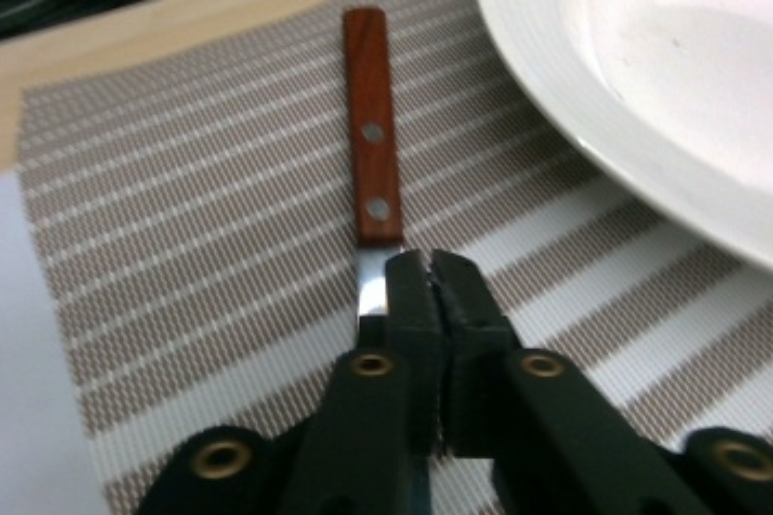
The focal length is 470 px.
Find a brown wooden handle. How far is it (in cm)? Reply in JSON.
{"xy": [377, 193], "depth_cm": 13.3}
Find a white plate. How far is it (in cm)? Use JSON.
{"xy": [689, 87], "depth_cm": 15.8}
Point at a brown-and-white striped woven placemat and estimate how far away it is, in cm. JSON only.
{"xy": [185, 174], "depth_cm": 14.1}
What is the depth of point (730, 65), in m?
0.16
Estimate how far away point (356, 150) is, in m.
0.14
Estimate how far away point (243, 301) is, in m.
0.12
